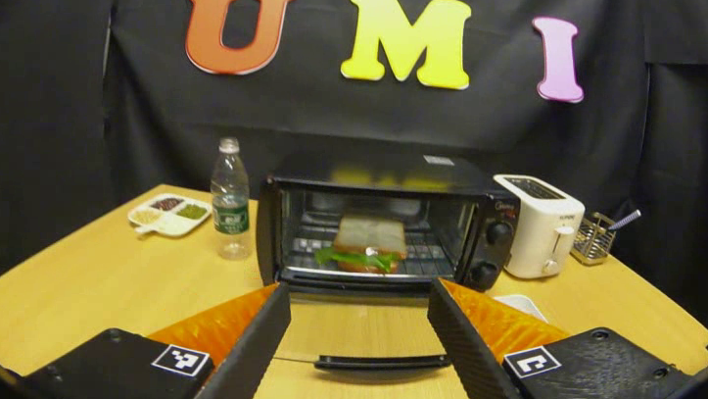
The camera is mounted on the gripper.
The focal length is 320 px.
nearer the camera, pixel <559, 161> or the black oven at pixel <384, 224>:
The black oven at pixel <384, 224>
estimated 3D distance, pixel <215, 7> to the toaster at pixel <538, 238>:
929 mm
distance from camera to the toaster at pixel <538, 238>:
415 mm
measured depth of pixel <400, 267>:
411 mm
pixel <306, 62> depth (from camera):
687 mm
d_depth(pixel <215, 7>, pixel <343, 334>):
264 mm
